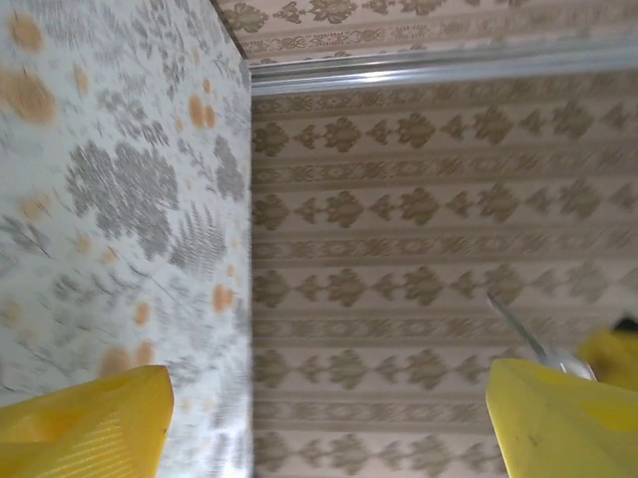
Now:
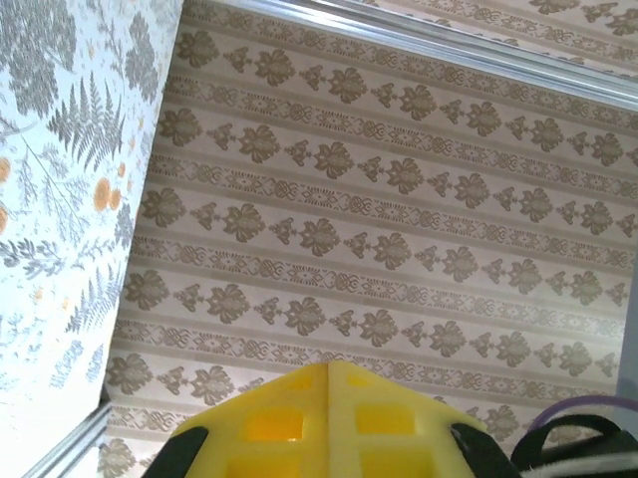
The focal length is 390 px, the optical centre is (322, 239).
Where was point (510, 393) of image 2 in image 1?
out of view
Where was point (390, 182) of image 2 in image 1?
[483, 214]
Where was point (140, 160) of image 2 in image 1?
[243, 255]
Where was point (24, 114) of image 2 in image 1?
[151, 260]
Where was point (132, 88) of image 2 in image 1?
[224, 198]
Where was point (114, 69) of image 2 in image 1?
[208, 190]
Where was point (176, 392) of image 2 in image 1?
[317, 465]
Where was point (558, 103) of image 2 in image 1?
out of view
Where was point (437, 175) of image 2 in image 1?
[533, 194]
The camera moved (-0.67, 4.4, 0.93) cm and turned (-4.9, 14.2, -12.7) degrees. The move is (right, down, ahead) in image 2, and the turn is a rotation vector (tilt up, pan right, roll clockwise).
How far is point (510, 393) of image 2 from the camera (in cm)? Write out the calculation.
In image 1: out of view, so can't triangulate
Estimated depth ≈ 73.5 cm
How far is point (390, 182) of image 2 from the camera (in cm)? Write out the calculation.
In image 1: (483, 214)
Lens distortion: small
Without the rotation = (483, 214) rotated by (4.9, -14.2, 12.7) degrees = (385, 207)
Shift in y = 207 - 182 = 25 px
Pixels from centre = 207 - 239 = -32 px
Depth = (focal length * move down - pixels from centre * move ahead) / shift = (390 * 4.4 - (-32) * 0.93) / 25 = (1716 - (-29.76)) / 25 = 1745.76 / 25 = 69.8 cm
